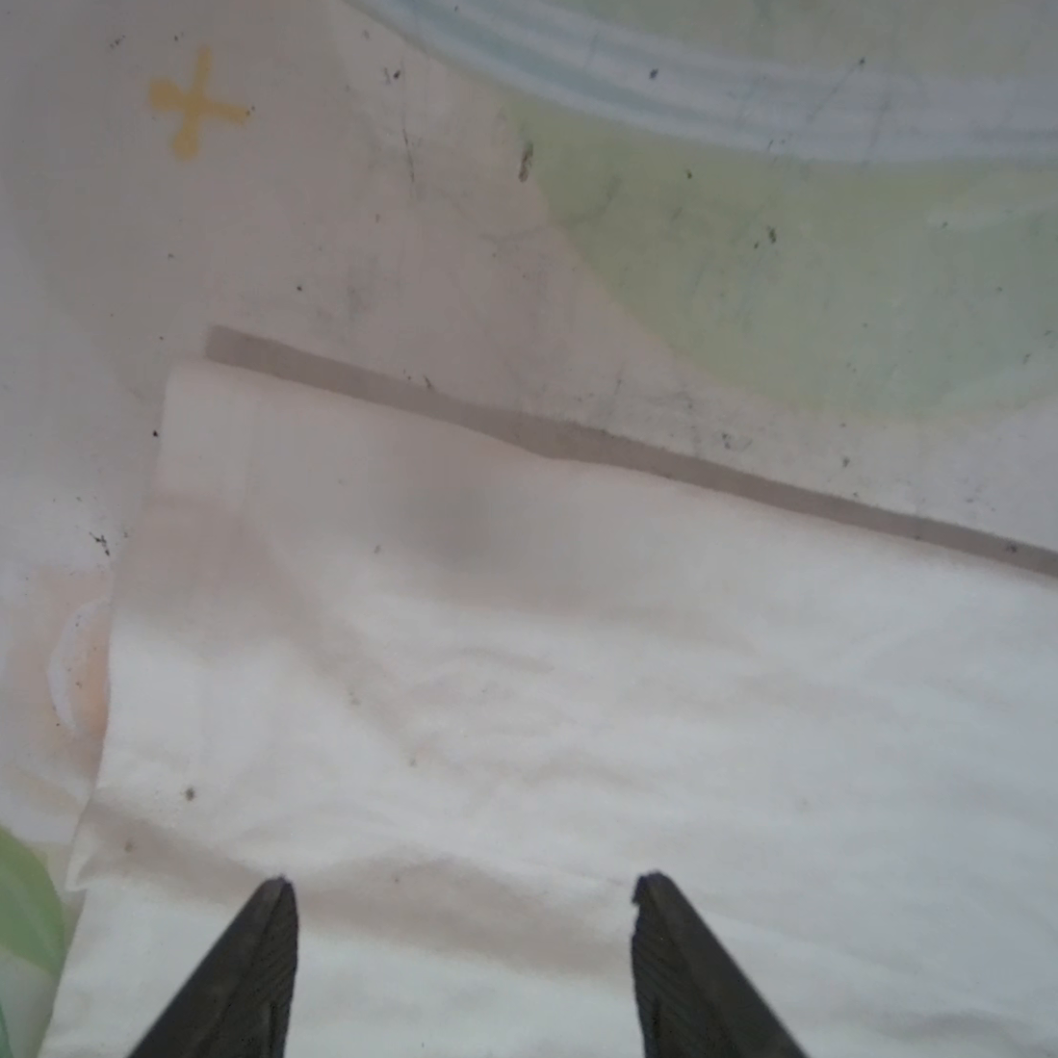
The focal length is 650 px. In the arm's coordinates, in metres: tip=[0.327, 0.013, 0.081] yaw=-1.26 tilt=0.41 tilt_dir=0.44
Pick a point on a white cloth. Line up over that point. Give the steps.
White cloth: at (1033, 822)
Where the gripper would land: (477, 757)
Gap right in the picture ≈ 0.134 m
Gap up in the picture ≈ -0.015 m
Picture right, in the arm's axes = (cos(yaw), sin(yaw)) = (cos(-1.26), sin(-1.26)) = (0.306, -0.952)
Picture up, in the arm's axes = (-sin(yaw), cos(yaw)) = (0.952, 0.306)
Move = gap right × picture right + gap up × picture up = 0.134 × (0.306, -0.952) + (-0.015) × (0.952, 0.306) = (0.027, -0.132) m
Target = tip + move = (0.327, 0.013) + (0.027, -0.132) = (0.354, -0.119) m
Length of the move = √(0.027² + (-0.132)²) = 0.135 m
Lined up before moving (within 0.02 m)? 0.135 ≥ 0.02, so no
